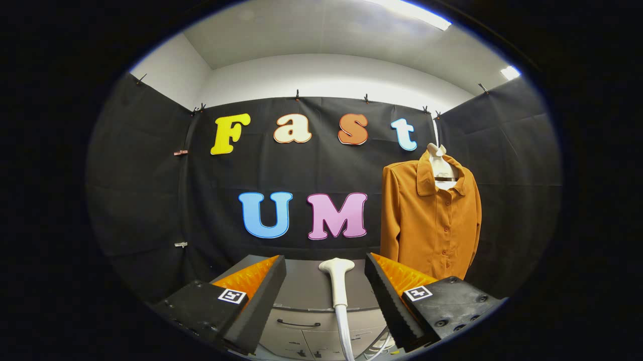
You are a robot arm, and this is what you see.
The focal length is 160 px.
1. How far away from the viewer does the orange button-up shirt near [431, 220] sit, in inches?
16.0
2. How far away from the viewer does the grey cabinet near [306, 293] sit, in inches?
13.6
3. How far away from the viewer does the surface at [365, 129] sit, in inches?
38.7
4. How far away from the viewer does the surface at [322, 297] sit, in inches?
12.8
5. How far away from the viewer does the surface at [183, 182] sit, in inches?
31.1
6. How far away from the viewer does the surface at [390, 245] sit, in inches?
16.4
